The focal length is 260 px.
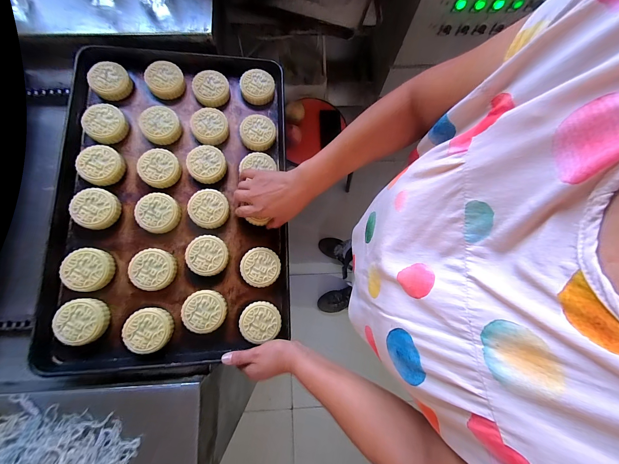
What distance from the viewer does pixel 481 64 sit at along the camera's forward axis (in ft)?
0.894

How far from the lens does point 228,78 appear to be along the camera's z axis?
56.2cm

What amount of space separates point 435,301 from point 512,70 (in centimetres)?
19.3

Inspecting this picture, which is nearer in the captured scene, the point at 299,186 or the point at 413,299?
the point at 413,299

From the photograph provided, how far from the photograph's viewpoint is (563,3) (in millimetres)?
184

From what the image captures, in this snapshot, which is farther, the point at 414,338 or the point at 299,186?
the point at 299,186

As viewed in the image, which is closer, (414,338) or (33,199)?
(414,338)

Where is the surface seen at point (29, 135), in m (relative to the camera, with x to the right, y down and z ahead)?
(-0.575, -0.197, 0.542)

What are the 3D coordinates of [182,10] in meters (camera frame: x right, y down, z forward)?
(-0.261, -0.455, 0.545)

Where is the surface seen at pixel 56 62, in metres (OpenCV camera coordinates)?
(-0.569, -0.380, 0.594)

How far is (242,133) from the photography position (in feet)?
1.749

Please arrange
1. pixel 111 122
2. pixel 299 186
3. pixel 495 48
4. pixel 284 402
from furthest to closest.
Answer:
pixel 284 402 > pixel 111 122 > pixel 299 186 > pixel 495 48

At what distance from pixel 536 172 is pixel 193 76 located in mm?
617

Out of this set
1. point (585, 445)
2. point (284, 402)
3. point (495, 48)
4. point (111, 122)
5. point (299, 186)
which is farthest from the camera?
point (284, 402)

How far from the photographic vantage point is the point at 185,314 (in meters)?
0.449

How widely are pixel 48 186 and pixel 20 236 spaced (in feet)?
0.357

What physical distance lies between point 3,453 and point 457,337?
583mm

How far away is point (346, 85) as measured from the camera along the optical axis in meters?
1.403

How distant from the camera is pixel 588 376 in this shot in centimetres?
13.8

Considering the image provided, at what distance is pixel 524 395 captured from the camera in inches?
6.20

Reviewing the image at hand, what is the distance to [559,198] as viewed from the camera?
166 millimetres

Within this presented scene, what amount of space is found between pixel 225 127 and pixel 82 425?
541 millimetres

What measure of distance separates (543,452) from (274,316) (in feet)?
1.237
